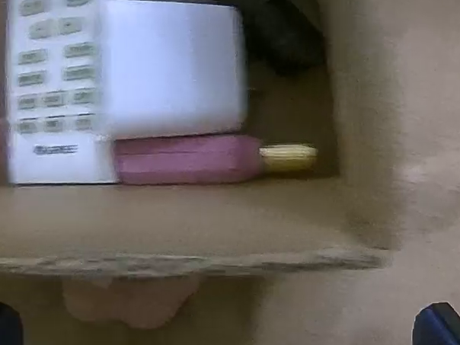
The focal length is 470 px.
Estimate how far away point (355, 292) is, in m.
0.136
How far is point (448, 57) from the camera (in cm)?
14.5
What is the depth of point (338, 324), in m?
0.135
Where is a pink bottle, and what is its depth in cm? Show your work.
Position in the image: (193, 157)
Edges: (114, 160), (315, 158)
Apparent span = √((315 - 114)² + (160 - 158)²) = 201 px
Actual span ≈ 6.3 cm
Depth = focal length · actual span / apparent span = 470 · 6.3 / 201 = 14.7 cm
